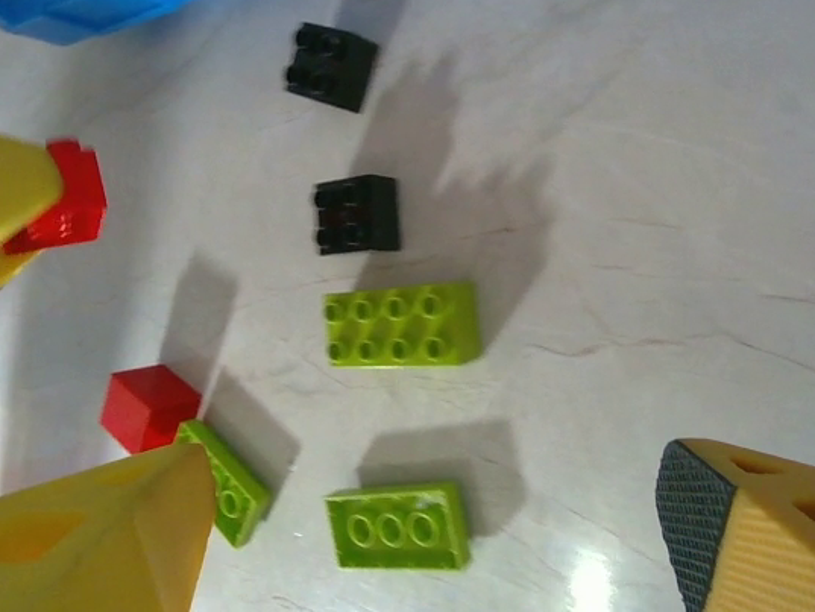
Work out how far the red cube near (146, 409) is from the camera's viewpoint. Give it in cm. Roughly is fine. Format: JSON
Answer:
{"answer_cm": 30}
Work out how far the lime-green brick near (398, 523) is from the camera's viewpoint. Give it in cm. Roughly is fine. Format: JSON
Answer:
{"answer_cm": 24}
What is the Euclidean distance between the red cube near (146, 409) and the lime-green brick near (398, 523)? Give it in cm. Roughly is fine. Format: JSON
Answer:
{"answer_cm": 15}
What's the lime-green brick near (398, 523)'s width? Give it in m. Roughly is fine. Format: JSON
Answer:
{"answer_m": 0.03}
